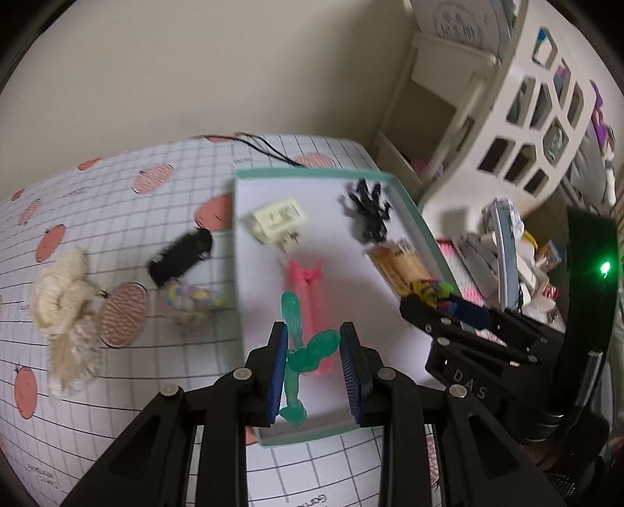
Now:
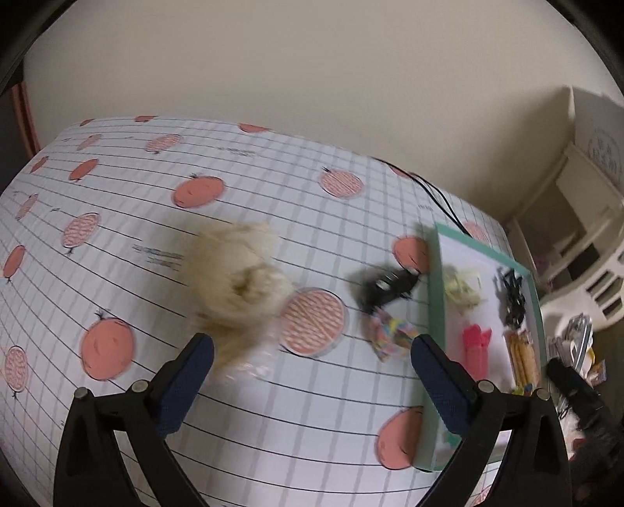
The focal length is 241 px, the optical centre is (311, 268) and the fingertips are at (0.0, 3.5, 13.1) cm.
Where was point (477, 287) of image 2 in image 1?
[292, 217]
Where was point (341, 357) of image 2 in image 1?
[149, 338]
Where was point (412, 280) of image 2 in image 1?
[205, 240]
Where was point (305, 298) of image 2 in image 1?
[116, 296]
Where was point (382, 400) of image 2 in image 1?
[194, 372]
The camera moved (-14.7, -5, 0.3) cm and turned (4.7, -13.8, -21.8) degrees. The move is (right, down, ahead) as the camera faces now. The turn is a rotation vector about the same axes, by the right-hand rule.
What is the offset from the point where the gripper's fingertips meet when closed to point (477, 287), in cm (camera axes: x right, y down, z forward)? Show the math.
In image 1: (292, 217)
Lens distortion: too large to triangulate
Depth ≈ 24.2 cm
Right of the camera ≈ 20.4 cm
Down from the camera ≈ 2.3 cm
From the fingertips = (right, down, depth) - fingertips = (20.4, 2.3, 24.2) - (0.0, 3.5, 13.1) = (20.4, -1.2, 11.1) cm
Would closing now pinch that exact spot? no
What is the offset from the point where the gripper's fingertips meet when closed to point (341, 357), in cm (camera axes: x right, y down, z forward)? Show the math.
In image 1: (149, 338)
Lens distortion: too large to triangulate
Depth ≈ 20.1 cm
Right of the camera ≈ 2.7 cm
Down from the camera ≈ 7.8 cm
From the fingertips = (right, down, depth) - fingertips = (2.7, 7.8, 20.1) - (0.0, 3.5, 13.1) = (2.7, 4.3, 7.0) cm
Would closing now pinch that exact spot? no
